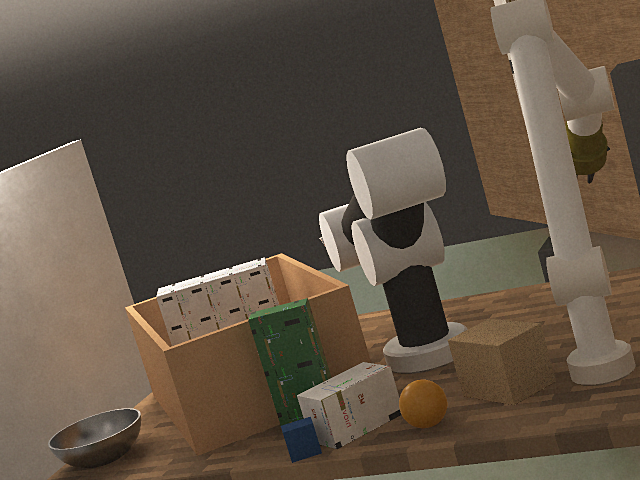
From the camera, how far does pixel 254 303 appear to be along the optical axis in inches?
85.92

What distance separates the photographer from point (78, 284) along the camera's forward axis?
250.6 centimetres

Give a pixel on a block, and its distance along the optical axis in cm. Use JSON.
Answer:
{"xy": [301, 439], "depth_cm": 181.0}

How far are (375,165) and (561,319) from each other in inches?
17.61

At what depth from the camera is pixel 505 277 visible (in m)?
5.79

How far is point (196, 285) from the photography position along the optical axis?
2.17 m

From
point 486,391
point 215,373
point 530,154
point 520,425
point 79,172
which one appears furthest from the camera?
point 530,154

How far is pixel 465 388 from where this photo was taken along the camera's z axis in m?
1.86

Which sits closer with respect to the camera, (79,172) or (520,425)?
(520,425)

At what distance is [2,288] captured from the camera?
2.30m

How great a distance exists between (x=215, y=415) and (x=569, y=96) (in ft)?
2.35

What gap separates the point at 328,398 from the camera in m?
1.80

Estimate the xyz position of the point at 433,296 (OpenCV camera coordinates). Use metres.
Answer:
(0.179, 0.089, 2.050)

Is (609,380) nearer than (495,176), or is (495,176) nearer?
(609,380)

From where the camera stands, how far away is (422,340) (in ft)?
6.72

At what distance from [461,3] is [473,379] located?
4.99 m

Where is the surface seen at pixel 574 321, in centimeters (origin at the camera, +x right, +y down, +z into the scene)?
(34.8, 11.1, 177.6)

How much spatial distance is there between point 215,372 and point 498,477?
1970mm
